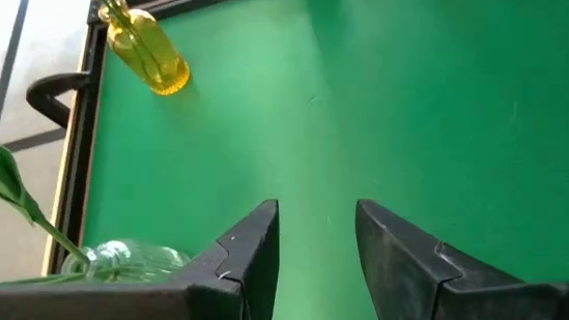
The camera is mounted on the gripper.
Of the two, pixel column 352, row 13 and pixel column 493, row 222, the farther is pixel column 352, row 13.
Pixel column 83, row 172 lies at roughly 0.438 m from the camera.
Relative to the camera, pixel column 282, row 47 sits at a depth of 0.458 m.
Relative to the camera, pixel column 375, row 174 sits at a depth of 0.360 m.
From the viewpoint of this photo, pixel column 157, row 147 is 0.435 m away.
